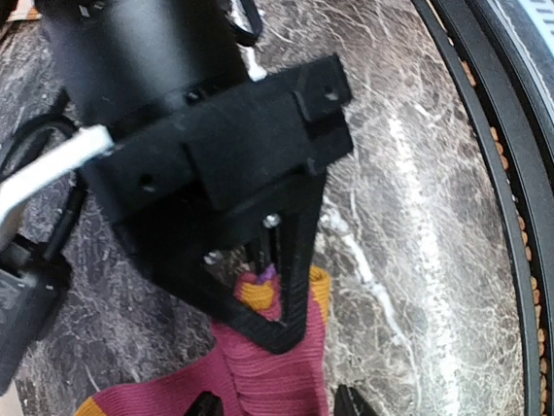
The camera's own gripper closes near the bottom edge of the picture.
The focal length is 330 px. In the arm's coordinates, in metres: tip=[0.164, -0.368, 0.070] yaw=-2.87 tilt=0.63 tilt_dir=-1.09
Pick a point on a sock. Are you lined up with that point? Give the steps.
Sock: pixel (276, 415)
Spot straight below the gripper: (292, 376)
Offset right in the picture ≈ -0.007 m
Offset up in the picture ≈ -0.017 m
Picture right, in the arm's axes = (cos(yaw), sin(yaw)) = (cos(-2.87), sin(-2.87)) = (-0.963, -0.268)
Picture up, in the arm's axes = (-sin(yaw), cos(yaw)) = (0.268, -0.963)
Move = offset right * picture right + offset up * picture up = -0.007 * (-0.963, -0.268) + (-0.017) * (0.268, -0.963) = (0.002, 0.018) m
New position = tip + move = (0.164, -0.368) + (0.002, 0.018) = (0.166, -0.350) m
Distance to move = sqrt(0.002^2 + 0.018^2) = 0.018 m
Lined up (within 0.02 m)? 0.018 < 0.02, so yes
